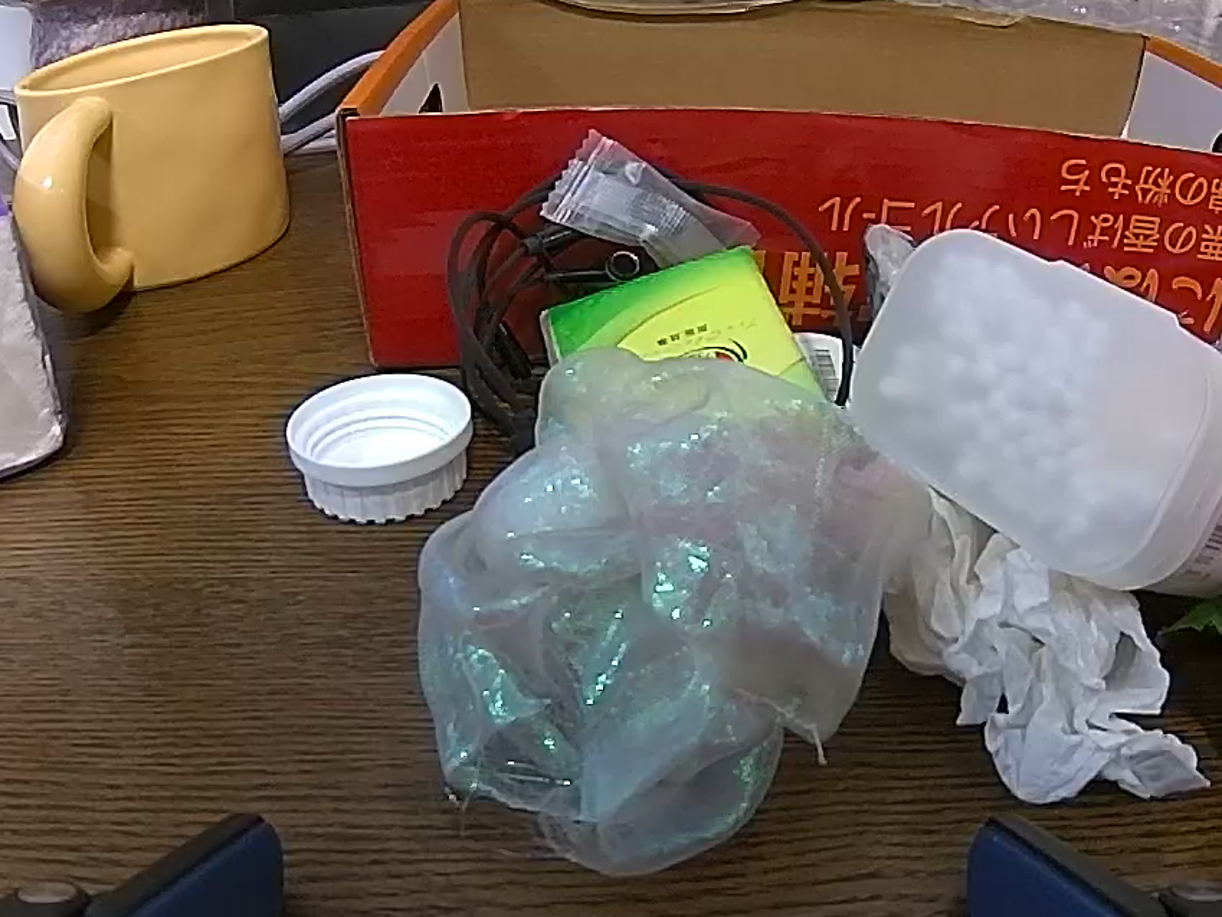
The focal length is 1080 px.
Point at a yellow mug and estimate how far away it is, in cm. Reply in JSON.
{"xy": [159, 156], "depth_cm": 30.5}
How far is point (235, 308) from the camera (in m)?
0.314
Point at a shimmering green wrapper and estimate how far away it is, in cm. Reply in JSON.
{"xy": [652, 615], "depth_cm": 13.1}
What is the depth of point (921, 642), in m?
0.167
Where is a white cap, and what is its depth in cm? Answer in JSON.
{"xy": [379, 448], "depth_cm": 21.9}
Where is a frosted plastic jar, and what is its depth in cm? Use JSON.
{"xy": [1051, 412], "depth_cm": 15.7}
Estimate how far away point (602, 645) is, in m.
0.133
